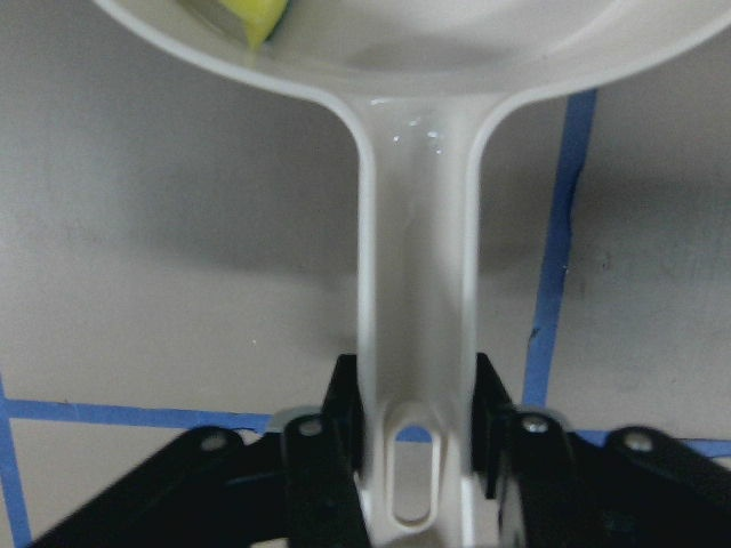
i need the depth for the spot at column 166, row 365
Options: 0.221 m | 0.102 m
0.221 m
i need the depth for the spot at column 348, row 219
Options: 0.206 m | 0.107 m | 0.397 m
0.206 m
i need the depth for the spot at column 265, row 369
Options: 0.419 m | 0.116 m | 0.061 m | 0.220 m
0.220 m
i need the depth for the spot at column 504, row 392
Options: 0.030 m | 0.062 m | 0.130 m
0.130 m
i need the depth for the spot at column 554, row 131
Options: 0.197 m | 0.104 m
0.197 m
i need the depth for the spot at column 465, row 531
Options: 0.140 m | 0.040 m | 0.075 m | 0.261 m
0.140 m
